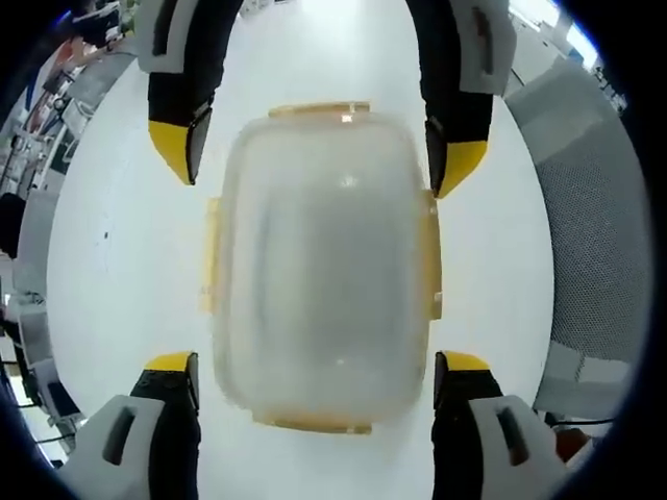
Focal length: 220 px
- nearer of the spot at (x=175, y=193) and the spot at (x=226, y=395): the spot at (x=226, y=395)
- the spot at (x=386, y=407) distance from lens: 14.8 centimeters
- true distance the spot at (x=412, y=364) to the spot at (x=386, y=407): 4.6 centimeters
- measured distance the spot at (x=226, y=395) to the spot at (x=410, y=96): 37.1 centimeters
